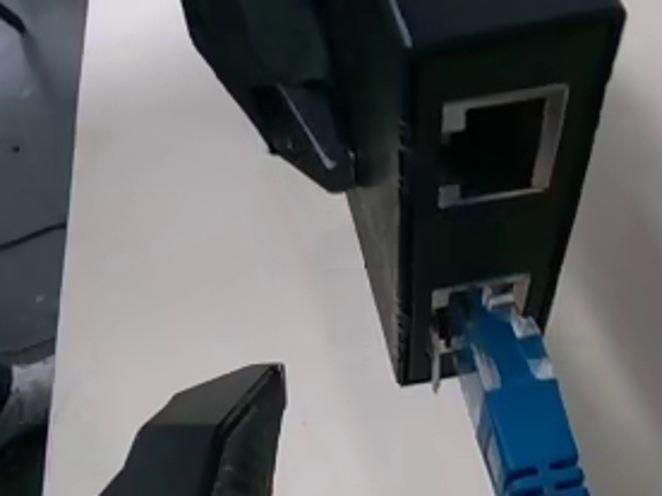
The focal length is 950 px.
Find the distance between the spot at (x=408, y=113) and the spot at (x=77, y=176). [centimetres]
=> 23.8 cm
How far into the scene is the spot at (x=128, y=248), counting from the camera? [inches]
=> 11.1 in
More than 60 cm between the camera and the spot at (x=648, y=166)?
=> Nope
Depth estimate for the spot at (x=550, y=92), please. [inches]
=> 3.6 in
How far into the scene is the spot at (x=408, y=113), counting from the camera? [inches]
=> 3.6 in
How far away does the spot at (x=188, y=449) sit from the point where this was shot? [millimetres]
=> 78 mm
